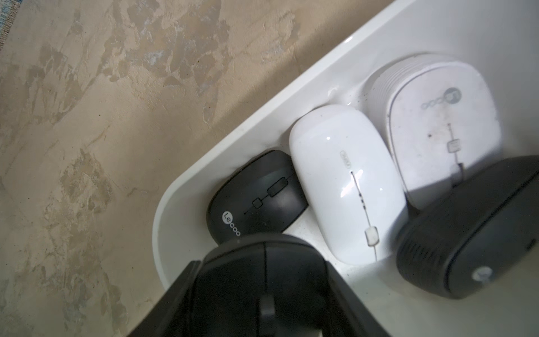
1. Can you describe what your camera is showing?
Several black and white computer mice are in a white container on a mottled brownish surface, with a black mouse close to the camera between the gripper's fingers.
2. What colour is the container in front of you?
White
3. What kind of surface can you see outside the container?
A mottled beige-brown surface
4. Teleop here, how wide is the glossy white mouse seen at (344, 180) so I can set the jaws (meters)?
0.057 metres.
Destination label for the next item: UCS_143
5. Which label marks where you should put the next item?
The next item should go to UCS_143.
